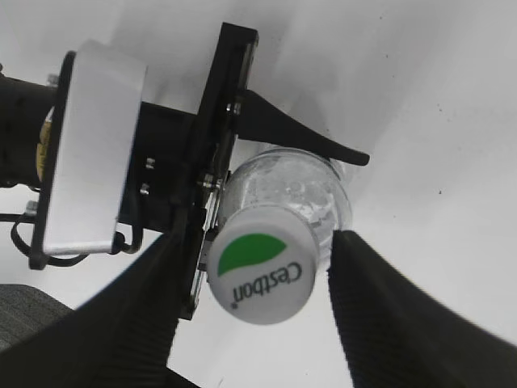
The picture puts the small round white plastic cap at a depth of 4.2 in.
In the tool frame, the small round white plastic cap's up/down displacement from the approach line is 0.4 in up.
